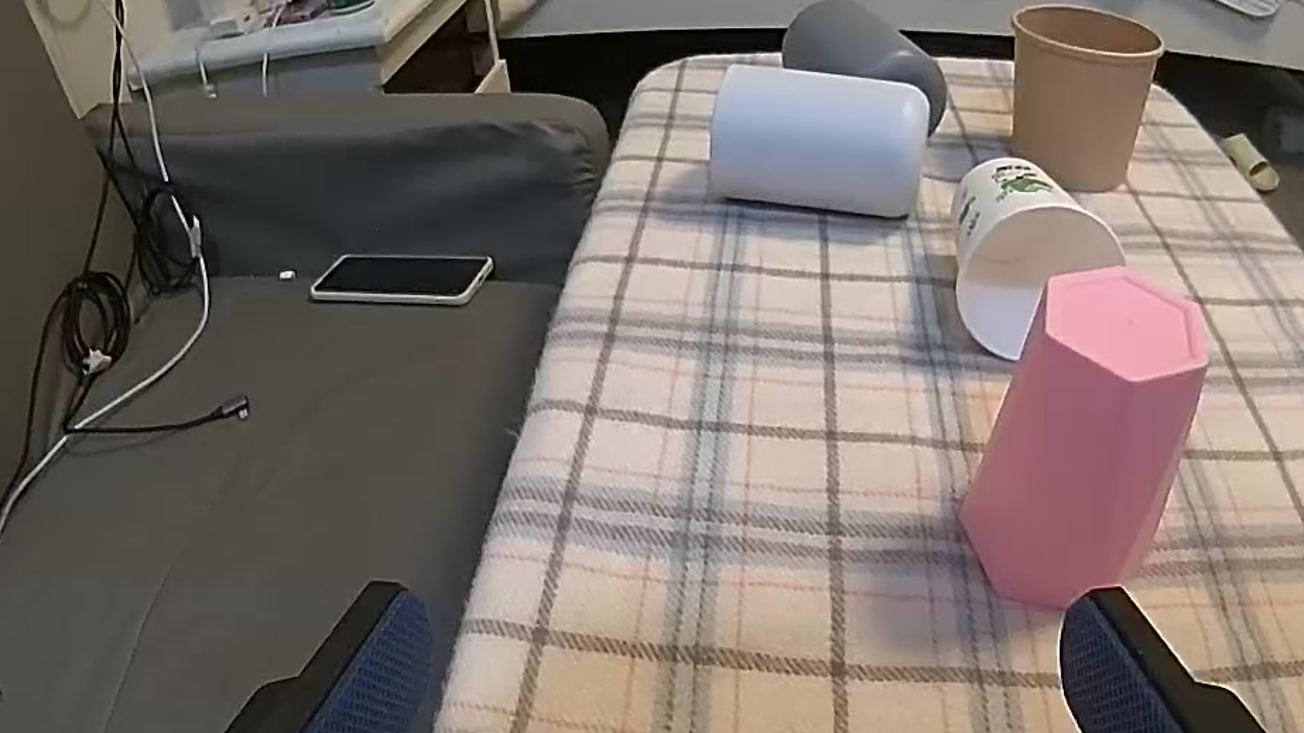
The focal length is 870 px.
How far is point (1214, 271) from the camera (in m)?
0.409
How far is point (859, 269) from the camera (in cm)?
41.3
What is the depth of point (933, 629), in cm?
26.2
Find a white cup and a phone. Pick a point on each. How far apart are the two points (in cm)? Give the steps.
White cup: at (1023, 229), depth ≈ 32.6 cm
Phone: at (363, 274), depth ≈ 75.5 cm
Difference across the image ≈ 46.4 cm
Depth difference = 75.5 − 32.6 = 42.9 cm
Straight-line distance = √(difference across the image² + depth difference²) = √(46.4² + 42.9²) = 63.2 cm
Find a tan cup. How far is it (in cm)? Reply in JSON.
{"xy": [1085, 64], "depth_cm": 41.9}
